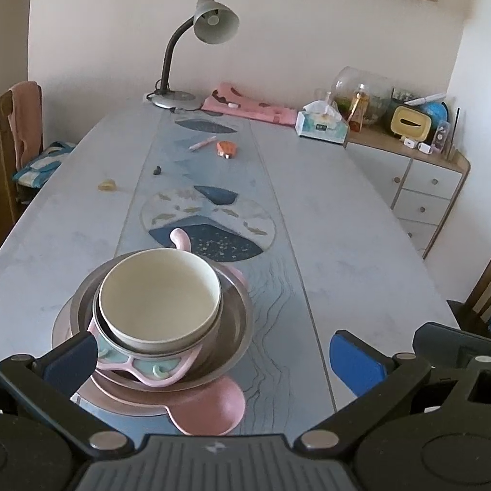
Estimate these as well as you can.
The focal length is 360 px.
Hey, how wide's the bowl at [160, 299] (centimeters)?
around 11.2 cm
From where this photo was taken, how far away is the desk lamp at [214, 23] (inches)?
around 37.9 in
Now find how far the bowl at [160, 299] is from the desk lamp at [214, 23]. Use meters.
around 0.976 m
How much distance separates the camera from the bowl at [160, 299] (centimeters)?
around 33.2 cm
